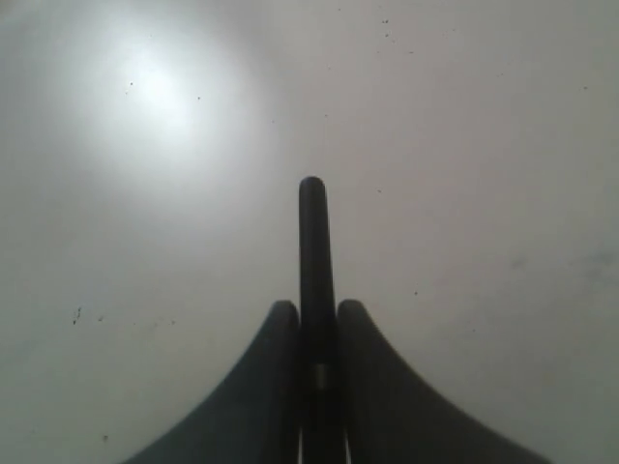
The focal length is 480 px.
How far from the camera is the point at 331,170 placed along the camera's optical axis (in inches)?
9.78

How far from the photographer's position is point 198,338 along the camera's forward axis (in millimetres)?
207

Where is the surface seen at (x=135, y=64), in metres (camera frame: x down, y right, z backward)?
(-0.126, -0.147, -0.410)

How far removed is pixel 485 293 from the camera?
18.0 cm

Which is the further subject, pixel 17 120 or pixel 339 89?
pixel 17 120

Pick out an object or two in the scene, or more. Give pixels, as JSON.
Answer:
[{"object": "handle", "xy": [312, 243]}]

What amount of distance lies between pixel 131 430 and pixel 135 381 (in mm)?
20

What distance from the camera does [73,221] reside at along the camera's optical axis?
0.951 feet

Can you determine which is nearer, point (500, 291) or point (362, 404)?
point (362, 404)

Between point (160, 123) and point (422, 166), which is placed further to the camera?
point (160, 123)

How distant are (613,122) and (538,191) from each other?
0.167 feet

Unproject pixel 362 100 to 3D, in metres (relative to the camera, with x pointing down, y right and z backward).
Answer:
(-0.066, 0.031, -0.279)

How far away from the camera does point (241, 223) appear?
24.4 centimetres

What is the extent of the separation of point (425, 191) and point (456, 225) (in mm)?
25

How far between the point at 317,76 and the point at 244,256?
0.141 meters

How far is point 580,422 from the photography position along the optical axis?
0.476 feet

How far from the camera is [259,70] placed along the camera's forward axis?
0.338 meters

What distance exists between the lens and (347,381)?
8.1cm
